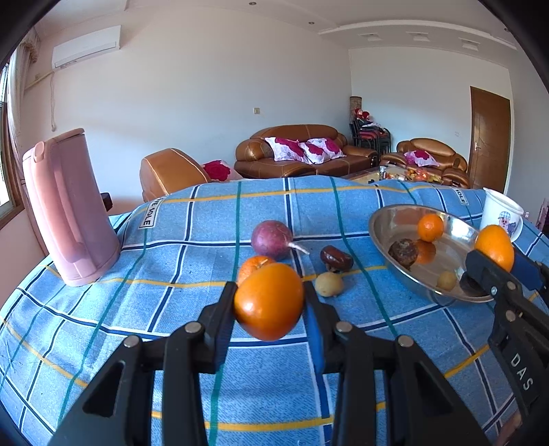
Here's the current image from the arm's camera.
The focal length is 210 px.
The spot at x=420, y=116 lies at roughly 266 centimeters from the camera.
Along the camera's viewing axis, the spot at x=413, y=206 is 29 centimeters out.
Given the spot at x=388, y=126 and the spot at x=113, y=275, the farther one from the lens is the spot at x=388, y=126.
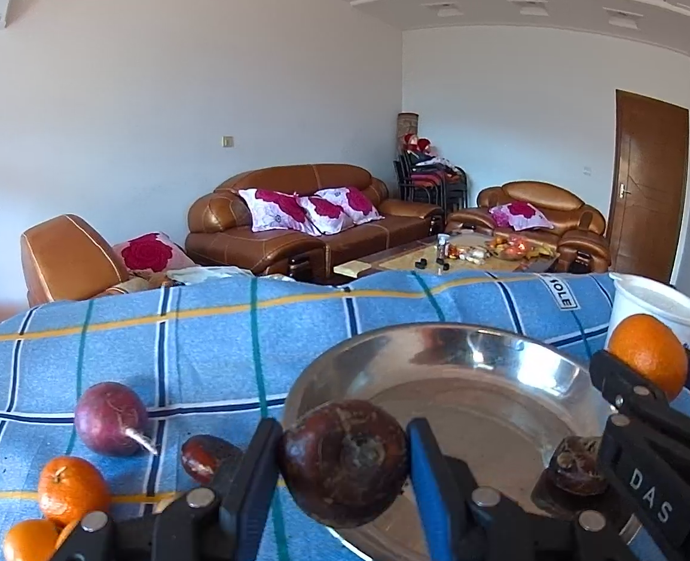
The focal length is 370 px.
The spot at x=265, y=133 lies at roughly 288 centimeters from the camera.
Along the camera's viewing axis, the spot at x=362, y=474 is 9 centimeters out.
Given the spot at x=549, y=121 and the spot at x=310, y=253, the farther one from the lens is the spot at x=549, y=121.
